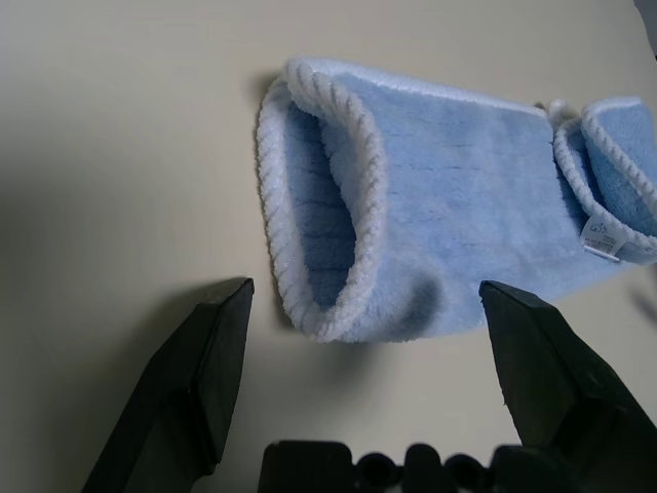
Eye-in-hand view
**Estimate the camera's range to the spot at (194, 298). [millimeters]**
120

**What's the depth of the spot at (124, 217) in this frame, in millimeters?**
112

**please estimate depth for the spot at (497, 108)
[millimeters]**
189

**Depth reading at the spot at (73, 154), in millimeters?**
107

**i need the depth for the spot at (97, 40)
[millimeters]**
116

**Can you tell if the spot at (36, 121) is more than 80 mm away from the camera? Write 1 for yes and 0 for no.**
1

